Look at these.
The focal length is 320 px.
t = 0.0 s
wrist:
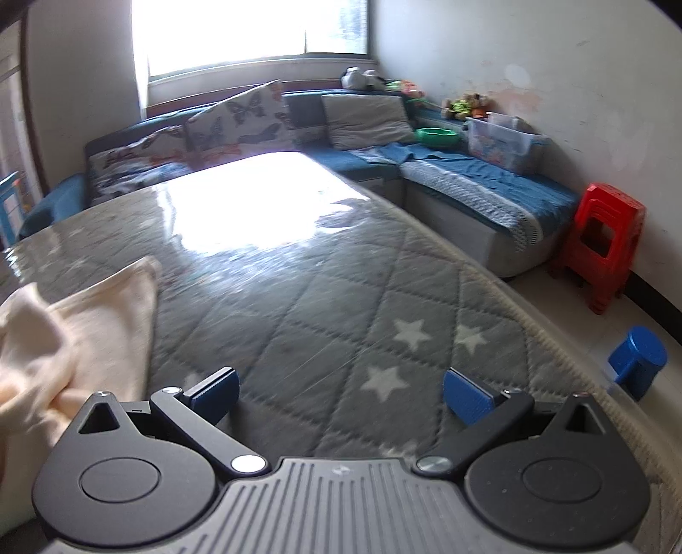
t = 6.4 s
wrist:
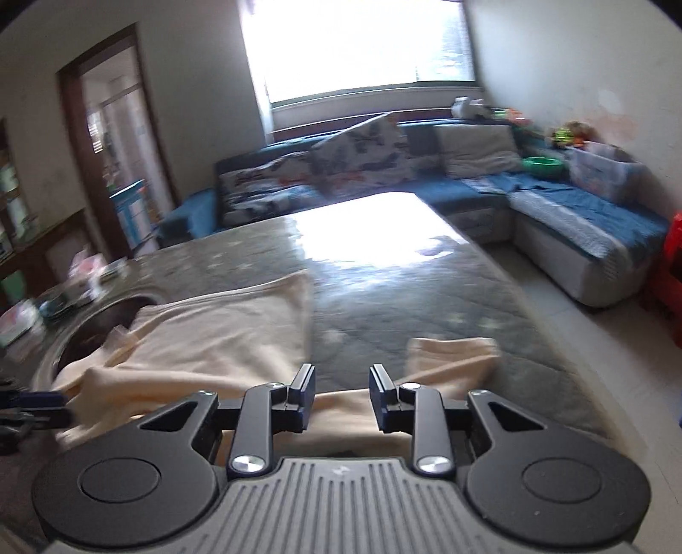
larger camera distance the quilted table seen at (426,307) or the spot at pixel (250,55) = spot at pixel (250,55)
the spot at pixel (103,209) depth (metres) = 2.045
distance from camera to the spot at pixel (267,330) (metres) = 0.334
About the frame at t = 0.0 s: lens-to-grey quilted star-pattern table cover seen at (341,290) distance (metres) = 0.209
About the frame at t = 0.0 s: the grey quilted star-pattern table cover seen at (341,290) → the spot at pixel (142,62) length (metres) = 2.553
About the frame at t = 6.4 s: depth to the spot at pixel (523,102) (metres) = 1.940
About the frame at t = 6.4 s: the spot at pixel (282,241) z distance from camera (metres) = 0.557
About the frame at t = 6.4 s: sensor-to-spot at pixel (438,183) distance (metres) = 1.780
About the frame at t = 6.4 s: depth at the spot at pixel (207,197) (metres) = 1.726
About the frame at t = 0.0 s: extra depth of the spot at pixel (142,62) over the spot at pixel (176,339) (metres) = 1.277
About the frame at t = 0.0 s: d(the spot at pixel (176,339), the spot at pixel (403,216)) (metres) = 0.229
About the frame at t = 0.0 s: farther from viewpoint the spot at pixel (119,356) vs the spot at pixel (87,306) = spot at pixel (87,306)
